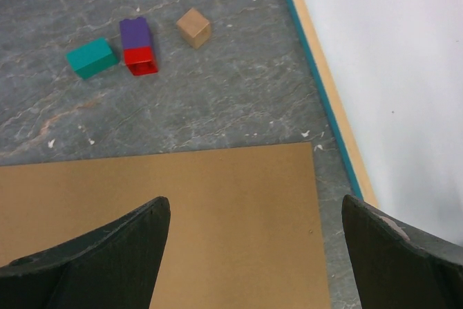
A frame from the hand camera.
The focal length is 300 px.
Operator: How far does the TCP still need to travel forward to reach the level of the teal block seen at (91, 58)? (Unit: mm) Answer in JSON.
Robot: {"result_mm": 246}
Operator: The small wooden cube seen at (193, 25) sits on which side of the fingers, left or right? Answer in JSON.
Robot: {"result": "left"}
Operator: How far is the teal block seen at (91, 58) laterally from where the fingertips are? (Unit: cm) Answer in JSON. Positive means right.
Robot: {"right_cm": -19.6}
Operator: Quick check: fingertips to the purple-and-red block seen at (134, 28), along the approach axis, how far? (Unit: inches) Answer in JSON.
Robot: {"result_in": 10.8}
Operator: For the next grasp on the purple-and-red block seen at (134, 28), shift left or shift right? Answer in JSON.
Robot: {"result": "left"}
